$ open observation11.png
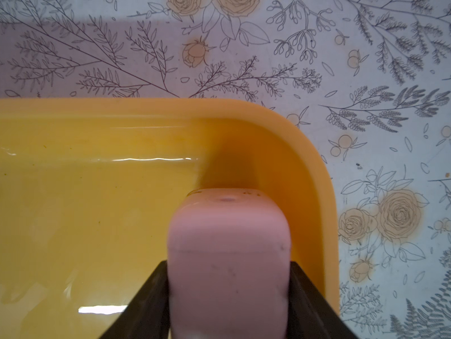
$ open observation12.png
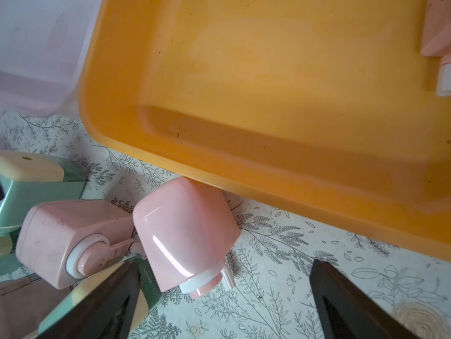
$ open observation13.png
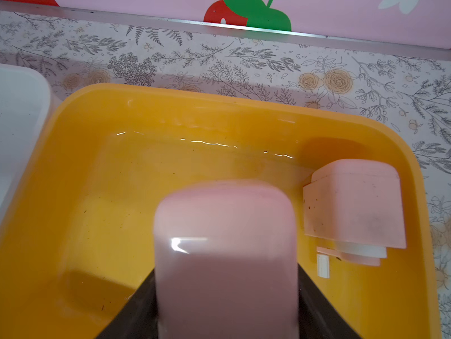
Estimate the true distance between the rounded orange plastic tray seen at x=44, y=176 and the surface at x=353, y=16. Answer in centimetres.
Around 44.0 cm, point to point.
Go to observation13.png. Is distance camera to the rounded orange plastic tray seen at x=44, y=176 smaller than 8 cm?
No
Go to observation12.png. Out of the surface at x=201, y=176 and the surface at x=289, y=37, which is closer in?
The surface at x=201, y=176, it seems.
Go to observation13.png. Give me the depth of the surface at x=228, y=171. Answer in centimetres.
It's roughly 24.0 cm from the lens.
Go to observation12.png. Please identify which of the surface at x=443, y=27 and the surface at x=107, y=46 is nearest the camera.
That's the surface at x=443, y=27.
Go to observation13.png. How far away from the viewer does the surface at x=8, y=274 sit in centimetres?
16.7 cm.
